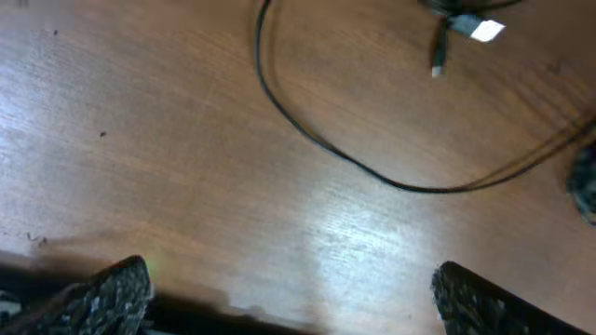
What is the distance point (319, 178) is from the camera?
25.5 cm

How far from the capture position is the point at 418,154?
25.5cm

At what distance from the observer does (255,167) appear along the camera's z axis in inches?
9.62

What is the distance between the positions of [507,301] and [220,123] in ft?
0.65

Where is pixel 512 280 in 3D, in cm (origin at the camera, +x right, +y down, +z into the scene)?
(24.8, 13.1, 34.7)

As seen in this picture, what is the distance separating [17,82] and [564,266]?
541mm

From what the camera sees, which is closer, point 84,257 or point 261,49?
point 261,49

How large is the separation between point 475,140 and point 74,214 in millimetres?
340

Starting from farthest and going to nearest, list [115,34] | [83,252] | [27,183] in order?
[83,252] > [27,183] > [115,34]

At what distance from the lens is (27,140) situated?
21.5 centimetres

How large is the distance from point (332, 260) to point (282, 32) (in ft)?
0.70

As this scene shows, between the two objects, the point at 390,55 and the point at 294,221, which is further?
the point at 294,221

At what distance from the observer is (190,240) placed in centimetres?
27.1

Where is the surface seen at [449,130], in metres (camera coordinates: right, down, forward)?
(0.124, -0.031, 0.248)

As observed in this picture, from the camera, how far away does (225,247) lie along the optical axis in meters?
0.28

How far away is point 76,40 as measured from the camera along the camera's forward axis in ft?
0.62

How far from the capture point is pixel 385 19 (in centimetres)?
20.3

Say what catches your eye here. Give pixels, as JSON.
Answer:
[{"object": "loose cable", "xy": [409, 189]}]
